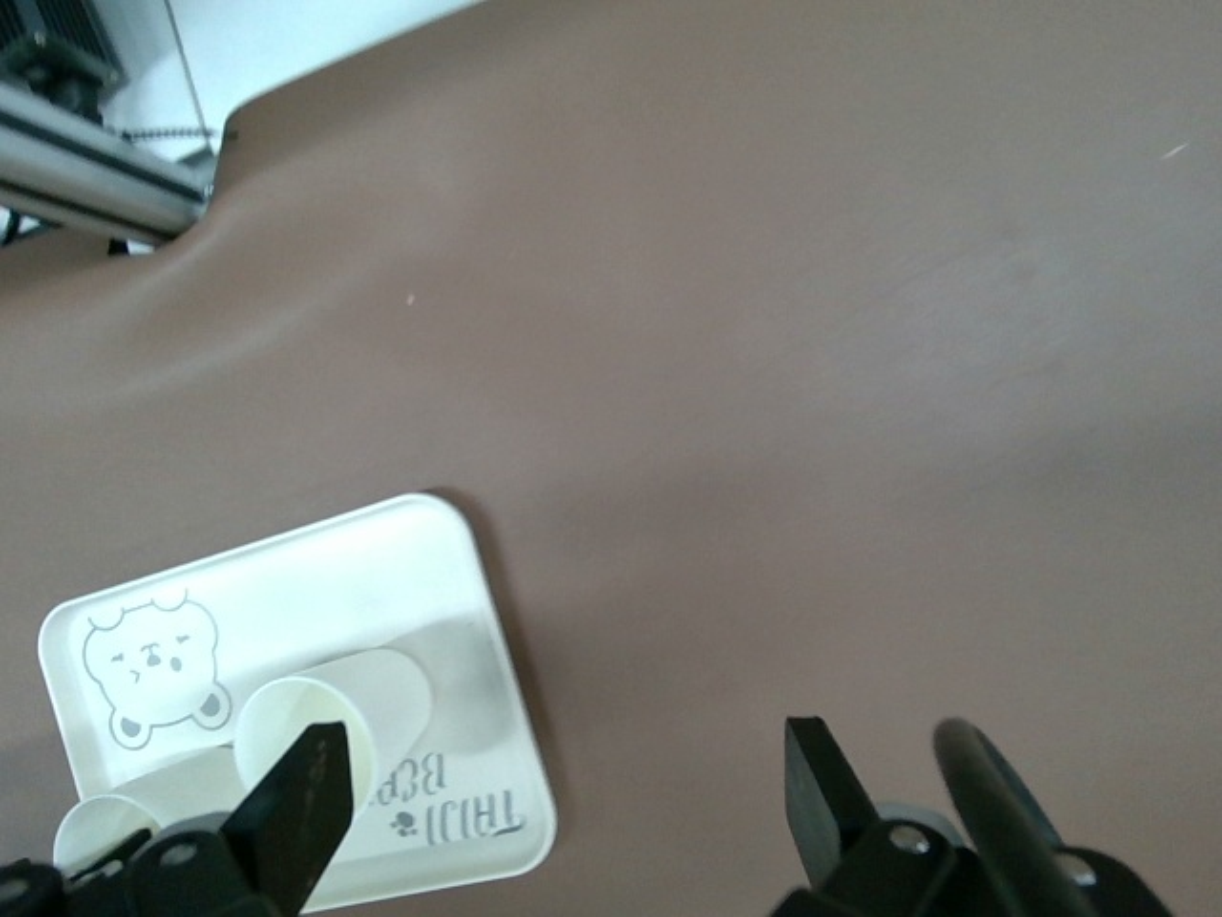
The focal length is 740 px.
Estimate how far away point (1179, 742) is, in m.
0.35
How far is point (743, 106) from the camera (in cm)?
37.4
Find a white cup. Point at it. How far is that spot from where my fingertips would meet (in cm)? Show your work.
Where the fingertips would meet: pixel (567, 730), depth ≈ 16.4 cm
White cup: pixel (375, 692), depth ≈ 36.7 cm
Ahead = object depth - fingertip depth = 36.7 - 16.4 = 20.3 cm
Right of the fingertips ≈ -10.9 cm
Down from the fingertips ≈ 5.6 cm
Distance = √(ahead² + right² + down²) = √(20.3² + (-10.9)² + 5.6²) = 23.7 cm
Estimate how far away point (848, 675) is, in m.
0.38
